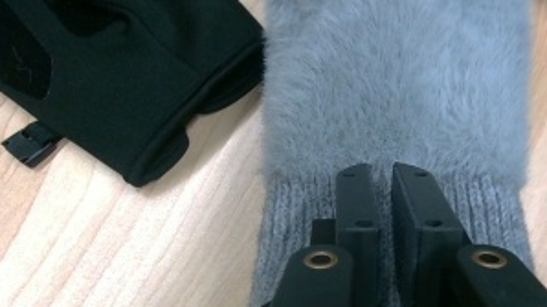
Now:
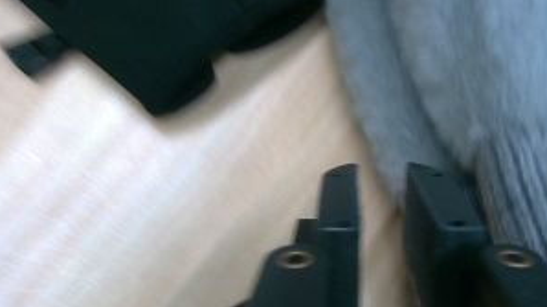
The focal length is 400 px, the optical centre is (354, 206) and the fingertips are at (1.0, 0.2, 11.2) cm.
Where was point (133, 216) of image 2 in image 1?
[125, 279]
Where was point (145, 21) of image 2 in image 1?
[115, 102]
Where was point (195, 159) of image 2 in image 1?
[174, 219]
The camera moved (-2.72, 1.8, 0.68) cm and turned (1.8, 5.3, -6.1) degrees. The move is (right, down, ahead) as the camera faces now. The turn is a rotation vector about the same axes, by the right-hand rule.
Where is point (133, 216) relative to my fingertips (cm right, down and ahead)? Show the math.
Same point in image 1: (125, 279)
Lens distortion: small
With the camera's turn undone = (125, 279) rotated by (-1.8, -5.3, 6.1) degrees = (64, 268)
Shift in x = 64 − 133 = -69 px
Pixels from centre = 64 − 354 = -290 px
Depth = (focal length × move right − pixels from centre × move ahead) / shift = (400 × (-2.72) − (-290) × 0.68) / (-69) = (-1088 − (-197.2)) / (-69) = -890.8 / (-69) = 12.9 cm
Right of the camera = (x − centre x) × depth / focal length = (133 − 354) × 12.9 / 400 = -7.1 cm
Down from the camera = (y − centre y) × depth / focal length = (216 − 206) × 12.9 / 400 = 0.3 cm
From the fingertips = (right, down, depth) − fingertips = (-7.1, 0.3, 12.9) − (1.0, 0.2, 11.2) = (-8.1, 0.1, 1.7) cm
If I closed now, would that point be between the fingertips? no
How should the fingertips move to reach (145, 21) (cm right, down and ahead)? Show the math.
Same point in image 1: (115, 102)
Lens distortion: small
With the camera's turn undone = (115, 102) rotated by (-1.8, -5.3, 6.1) degrees = (77, 81)
Shift in x = 77 − 145 = -68 px
Pixels from centre = 77 − 354 = -277 px
Depth = (focal length × move right − pixels from centre × move ahead) / shift = (400 × (-2.72) − (-277) × 0.68) / (-68) = (-1088 − (-188.36)) / (-68) = -899.64 / (-68) = 13.2 cm
Right of the camera = (x − centre x) × depth / focal length = (145 − 354) × 13.2 / 400 = -6.9 cm
Down from the camera = (y − centre y) × depth / focal length = (21 − 206) × 13.2 / 400 = -6.1 cm
From the fingertips = (right, down, depth) − fingertips = (-6.9, -6.1, 13.2) − (1.0, 0.2, 11.2) = (-7.9, -6.3, 2.0) cm
If I closed now, would that point be between the fingertips? no
